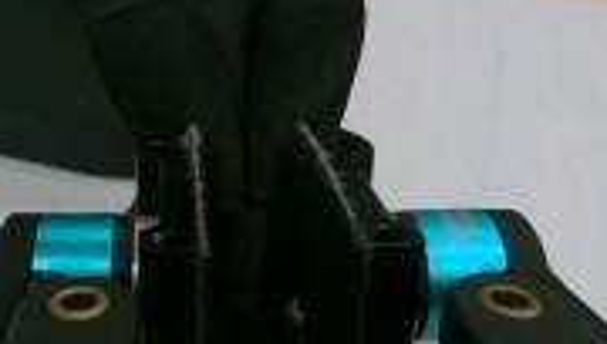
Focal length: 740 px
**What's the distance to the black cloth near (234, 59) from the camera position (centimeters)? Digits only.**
11.5

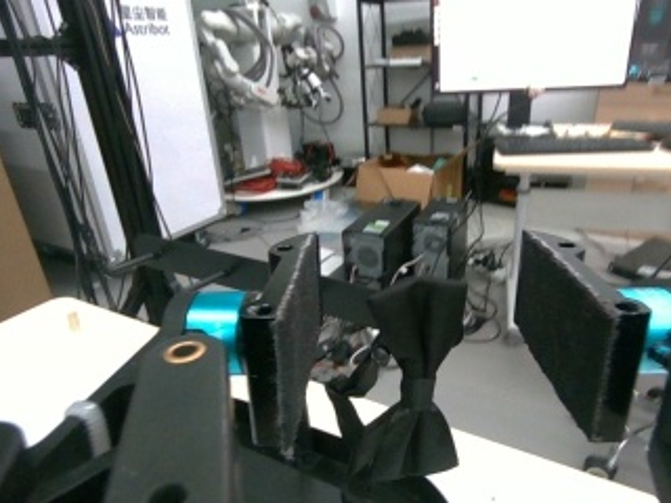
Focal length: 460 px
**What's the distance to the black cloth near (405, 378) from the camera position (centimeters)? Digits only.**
20.7

